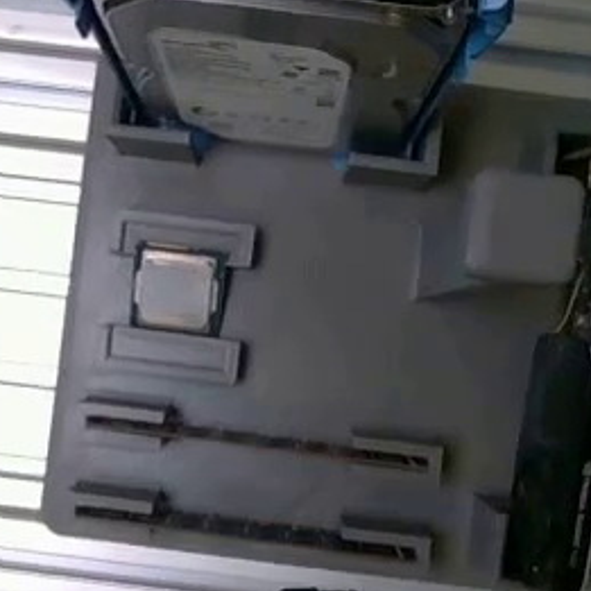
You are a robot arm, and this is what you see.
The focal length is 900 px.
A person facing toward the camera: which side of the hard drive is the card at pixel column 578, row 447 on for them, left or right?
left

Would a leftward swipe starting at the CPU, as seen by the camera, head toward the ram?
no

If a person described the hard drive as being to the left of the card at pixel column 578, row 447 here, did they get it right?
yes

